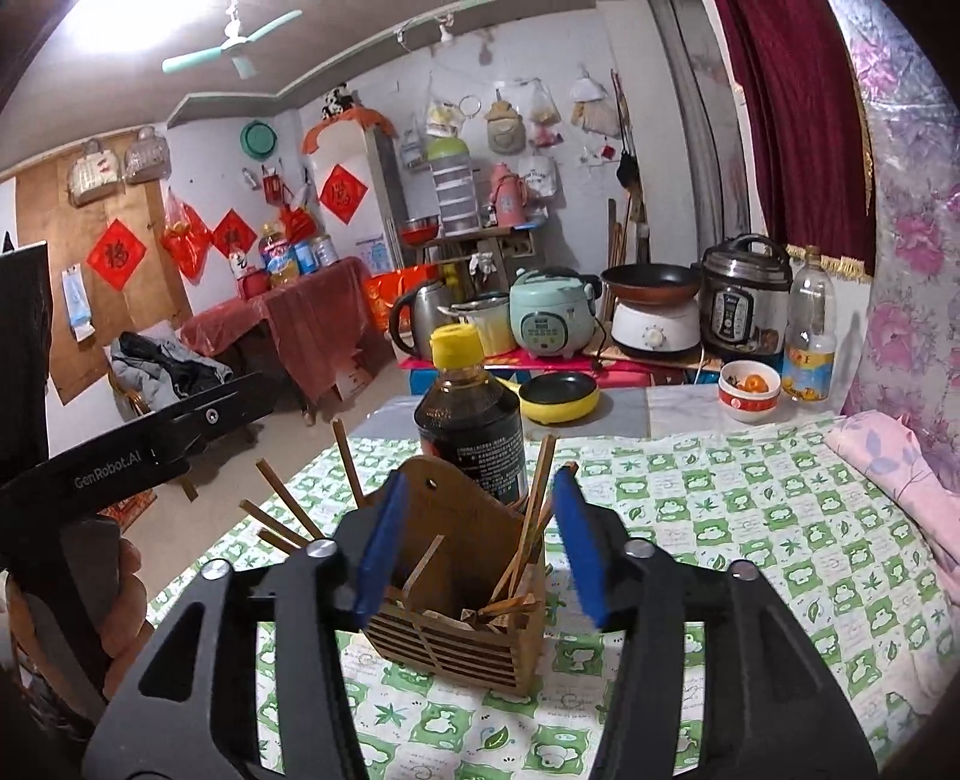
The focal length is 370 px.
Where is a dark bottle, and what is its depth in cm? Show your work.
Pixel: (468, 418)
Endpoints: (415, 421), (519, 409)
Size in the image = sqrt((519 - 415)^2 + (421 - 409)^2) = 105 px
True size ≈ 7.1 cm
Depth = focal length * true size / size in the image = 370 * 7.1 / 105 = 25.0 cm
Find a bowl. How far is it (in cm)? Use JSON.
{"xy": [748, 407], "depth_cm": 48.2}
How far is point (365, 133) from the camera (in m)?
1.919
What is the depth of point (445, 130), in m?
2.039
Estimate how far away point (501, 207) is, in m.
1.906
